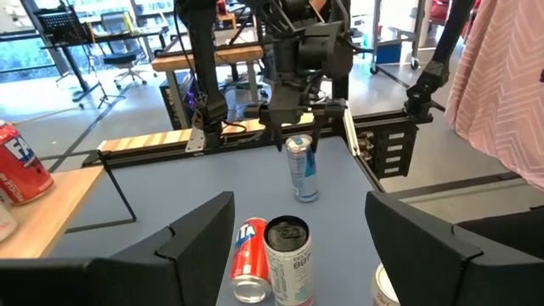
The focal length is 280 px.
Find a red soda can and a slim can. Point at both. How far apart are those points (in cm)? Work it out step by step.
Red soda can: at (25, 178), depth: about 38.7 cm
Slim can: at (287, 240), depth: about 30.7 cm
Gap across the image: about 37.3 cm
Depth gap = 38.7 - 30.7 = 8.0 cm
Total distance = sqrt(gap across the image^2 + depth gap^2) = sqrt(37.3^2 + 8.0^2) = 38.1 cm
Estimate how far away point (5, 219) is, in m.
0.358
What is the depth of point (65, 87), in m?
3.696
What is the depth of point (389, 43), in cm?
326.5
